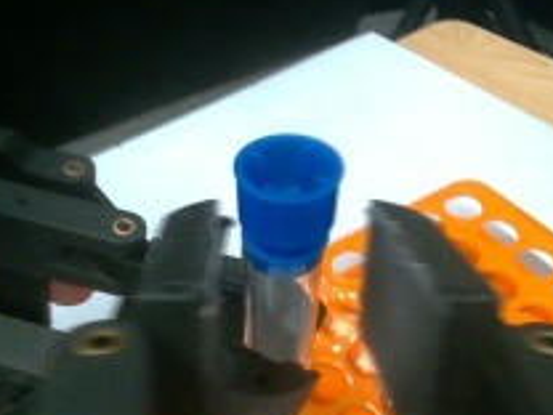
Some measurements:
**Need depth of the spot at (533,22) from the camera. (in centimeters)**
Approximately 143.6cm.

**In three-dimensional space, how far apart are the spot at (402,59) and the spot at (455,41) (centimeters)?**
Around 8.1cm.

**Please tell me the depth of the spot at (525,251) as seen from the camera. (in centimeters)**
Depth: 27.2cm.

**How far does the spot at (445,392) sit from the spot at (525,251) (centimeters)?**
Approximately 21.6cm.

